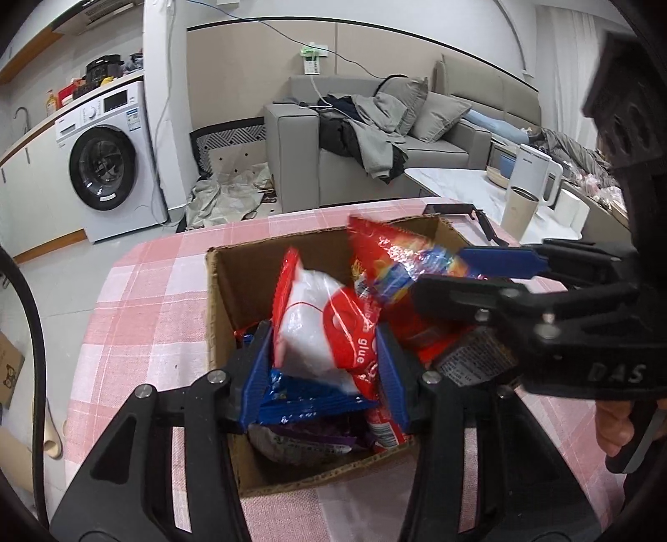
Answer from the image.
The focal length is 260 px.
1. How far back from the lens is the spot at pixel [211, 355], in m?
0.138 metres
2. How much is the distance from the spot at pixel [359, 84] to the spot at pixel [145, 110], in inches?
68.6 inches
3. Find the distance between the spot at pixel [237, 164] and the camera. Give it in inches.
89.4 inches
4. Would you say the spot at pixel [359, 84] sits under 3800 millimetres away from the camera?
yes
